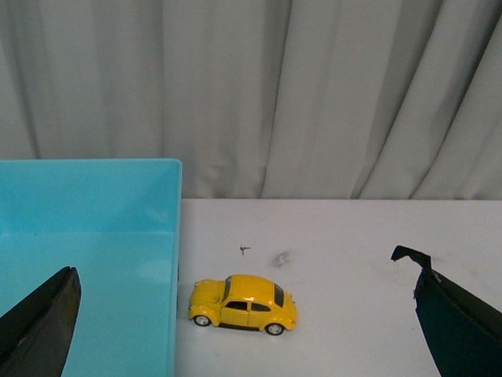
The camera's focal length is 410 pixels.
Question: How far should you strafe to line up with the toy near (240, 301)?
Answer: The TCP must translate sideways to align with the toy near (240, 301), by 2.7cm to the right.

Question: How big a vertical shift, in the gripper frame, aims the gripper at the toy near (240, 301)?
Answer: To bring the jaws onto the toy near (240, 301) vertically in the wrist view, the gripper should travel 22.0cm down.

